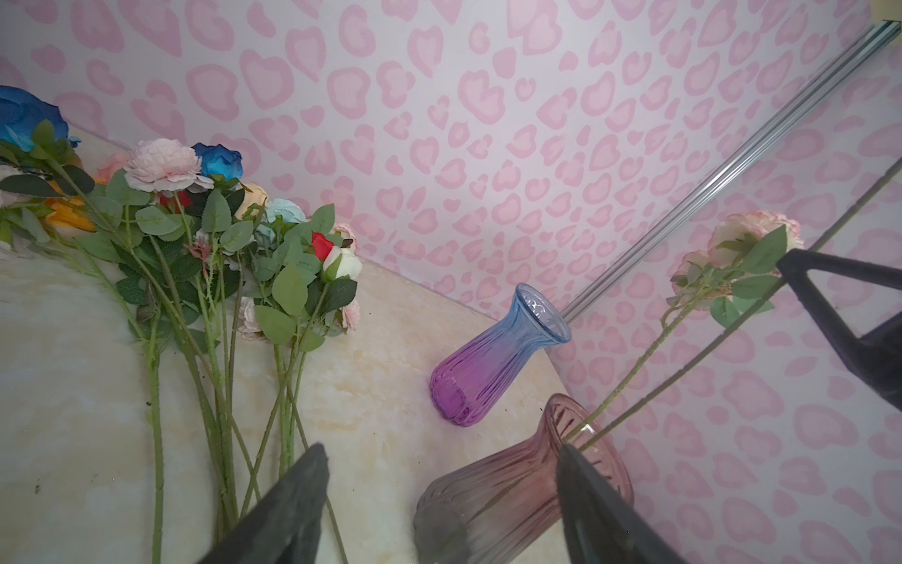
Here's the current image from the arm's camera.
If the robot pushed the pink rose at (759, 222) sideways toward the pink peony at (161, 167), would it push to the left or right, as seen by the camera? left
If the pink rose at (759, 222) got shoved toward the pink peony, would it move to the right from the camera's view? no
